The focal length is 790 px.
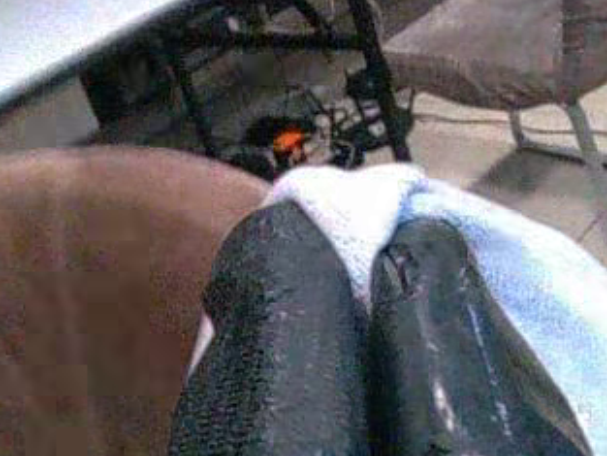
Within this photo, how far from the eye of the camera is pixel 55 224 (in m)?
0.611

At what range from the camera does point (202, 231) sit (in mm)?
577

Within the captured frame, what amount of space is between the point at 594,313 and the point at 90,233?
1.757ft

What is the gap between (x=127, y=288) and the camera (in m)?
0.582

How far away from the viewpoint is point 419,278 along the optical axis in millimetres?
75

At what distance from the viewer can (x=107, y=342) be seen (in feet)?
1.931

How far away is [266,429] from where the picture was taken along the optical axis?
62 millimetres

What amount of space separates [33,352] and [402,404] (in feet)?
1.912

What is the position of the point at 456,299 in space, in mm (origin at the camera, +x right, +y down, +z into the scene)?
(14, 6, 72)

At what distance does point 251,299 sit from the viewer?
0.073m

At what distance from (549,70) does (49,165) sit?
785mm

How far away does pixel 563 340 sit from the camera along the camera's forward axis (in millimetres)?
105

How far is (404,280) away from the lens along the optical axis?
7.5cm

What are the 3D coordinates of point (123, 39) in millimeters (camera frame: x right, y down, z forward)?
(-213, -221, 915)

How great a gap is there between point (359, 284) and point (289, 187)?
2.0 centimetres

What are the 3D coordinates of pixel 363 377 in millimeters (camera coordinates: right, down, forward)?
(5, 13, 69)
